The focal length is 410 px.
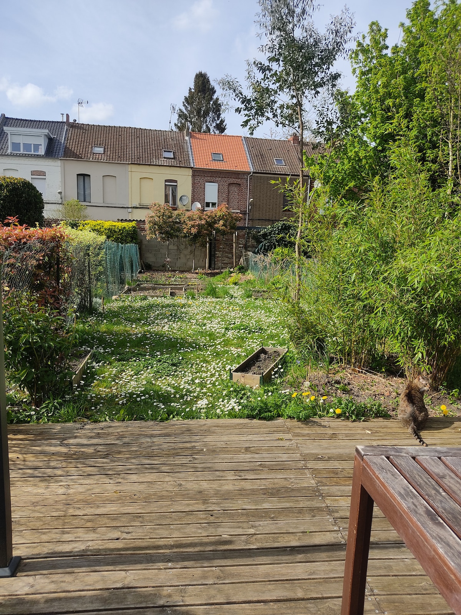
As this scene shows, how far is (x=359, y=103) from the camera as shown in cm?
1619

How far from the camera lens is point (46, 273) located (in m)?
5.73

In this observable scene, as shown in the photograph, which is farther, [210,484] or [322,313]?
[322,313]

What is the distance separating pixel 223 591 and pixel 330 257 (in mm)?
3889

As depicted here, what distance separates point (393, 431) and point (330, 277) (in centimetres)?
194

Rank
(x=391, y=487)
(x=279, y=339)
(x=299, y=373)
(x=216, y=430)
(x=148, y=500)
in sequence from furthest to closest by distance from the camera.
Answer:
(x=279, y=339) > (x=299, y=373) > (x=216, y=430) > (x=148, y=500) > (x=391, y=487)

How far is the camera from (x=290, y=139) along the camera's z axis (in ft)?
89.9

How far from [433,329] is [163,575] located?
334 cm

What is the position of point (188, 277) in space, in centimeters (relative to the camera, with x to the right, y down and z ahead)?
(-190, -133, 1831)

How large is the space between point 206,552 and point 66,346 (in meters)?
2.68

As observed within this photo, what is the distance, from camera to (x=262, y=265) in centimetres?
1524

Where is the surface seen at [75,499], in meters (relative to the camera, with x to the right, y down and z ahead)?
(-0.93, 1.15, 2.47)

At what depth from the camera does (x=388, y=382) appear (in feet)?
15.3

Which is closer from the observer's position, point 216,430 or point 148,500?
point 148,500

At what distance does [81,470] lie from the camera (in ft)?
9.16

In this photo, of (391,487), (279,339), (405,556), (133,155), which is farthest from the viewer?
(133,155)

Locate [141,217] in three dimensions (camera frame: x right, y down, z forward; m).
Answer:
(-5.53, -5.60, 25.56)

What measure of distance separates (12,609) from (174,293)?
11.3m

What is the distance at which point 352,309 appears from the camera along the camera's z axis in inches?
182

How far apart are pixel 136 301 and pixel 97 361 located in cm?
536

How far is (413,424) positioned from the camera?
11.6ft

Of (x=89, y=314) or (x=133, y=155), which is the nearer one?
(x=89, y=314)

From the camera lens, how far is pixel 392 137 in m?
15.2
